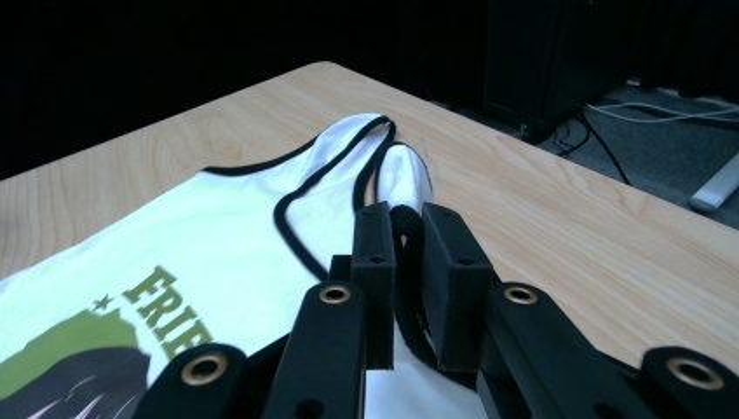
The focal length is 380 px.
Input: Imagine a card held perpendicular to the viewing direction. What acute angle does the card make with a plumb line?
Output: about 41 degrees
